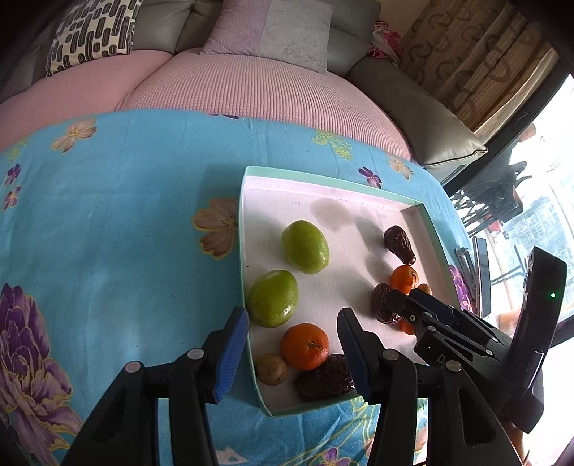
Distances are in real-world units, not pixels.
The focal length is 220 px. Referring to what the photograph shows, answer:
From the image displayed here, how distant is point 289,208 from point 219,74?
0.386 meters

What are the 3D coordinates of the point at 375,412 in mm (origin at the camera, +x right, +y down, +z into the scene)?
(90, 178, 155)

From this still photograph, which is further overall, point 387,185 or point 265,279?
point 387,185

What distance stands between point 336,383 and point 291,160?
0.876 ft

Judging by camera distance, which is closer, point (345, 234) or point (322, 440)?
point (322, 440)

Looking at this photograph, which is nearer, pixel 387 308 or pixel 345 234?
pixel 387 308

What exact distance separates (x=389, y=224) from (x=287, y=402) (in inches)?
10.51

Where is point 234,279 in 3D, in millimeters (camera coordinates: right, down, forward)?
(-47, 41, 189)

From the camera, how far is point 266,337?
0.169 metres

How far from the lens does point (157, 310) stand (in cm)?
15.0

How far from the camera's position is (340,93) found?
20.62 inches

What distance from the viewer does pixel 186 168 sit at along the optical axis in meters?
0.232

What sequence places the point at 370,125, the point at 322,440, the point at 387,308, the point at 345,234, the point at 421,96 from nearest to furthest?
the point at 322,440 < the point at 387,308 < the point at 345,234 < the point at 370,125 < the point at 421,96

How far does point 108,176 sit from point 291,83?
449mm

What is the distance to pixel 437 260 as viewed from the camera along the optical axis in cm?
28.8

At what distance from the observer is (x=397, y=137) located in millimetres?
525

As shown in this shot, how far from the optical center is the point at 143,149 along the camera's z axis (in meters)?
0.224

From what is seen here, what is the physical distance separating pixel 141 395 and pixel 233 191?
0.217 m

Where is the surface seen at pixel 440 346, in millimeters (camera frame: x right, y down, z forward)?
(94, 66, 97)

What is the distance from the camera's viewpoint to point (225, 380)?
0.229 ft

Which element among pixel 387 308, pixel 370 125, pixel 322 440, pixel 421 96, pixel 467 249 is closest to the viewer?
pixel 322 440

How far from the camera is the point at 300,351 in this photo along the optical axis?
0.145 metres

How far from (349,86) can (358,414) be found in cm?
84.9
